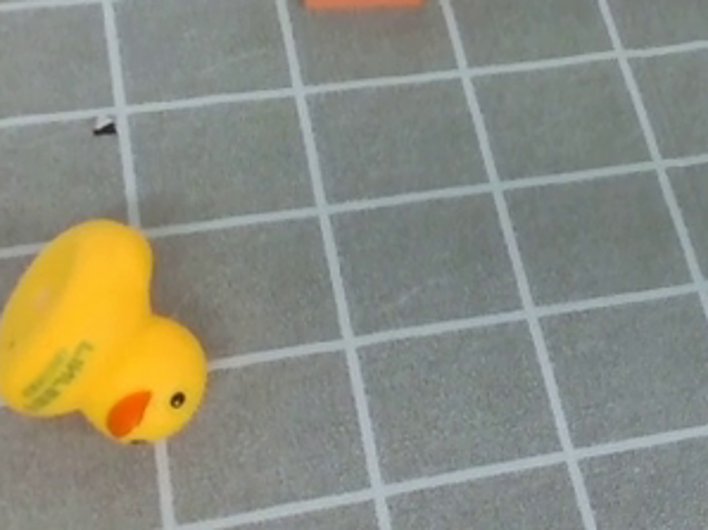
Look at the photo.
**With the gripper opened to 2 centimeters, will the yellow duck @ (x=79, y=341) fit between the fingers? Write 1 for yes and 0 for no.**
0

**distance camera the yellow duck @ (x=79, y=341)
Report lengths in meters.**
0.320

